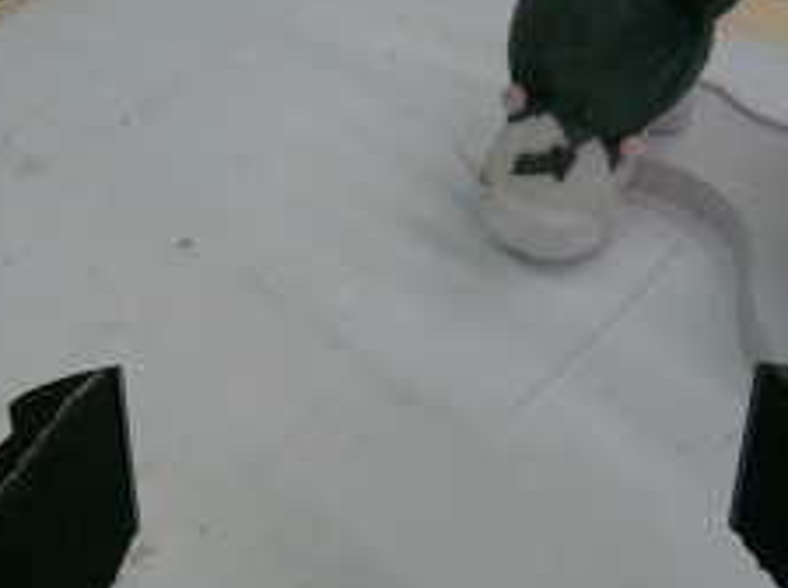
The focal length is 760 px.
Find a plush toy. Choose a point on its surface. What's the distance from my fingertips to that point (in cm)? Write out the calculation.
Where the fingertips would meet: pixel (413, 421), depth: about 11.2 cm
Plush toy: pixel (614, 15), depth: about 22.2 cm
Forward = object depth - fingertip depth = 22.2 - 11.2 = 11.0 cm
Right of the fingertips: about 6.8 cm
Down from the fingertips: about -11.2 cm
Total distance = sqrt(forward^2 + right^2 + down^2) = sqrt(11.0^2 + 6.8^2 + (-11.2)^2) = 17.1 cm
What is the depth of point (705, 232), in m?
0.278
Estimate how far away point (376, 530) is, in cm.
23.0
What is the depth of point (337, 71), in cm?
38.8
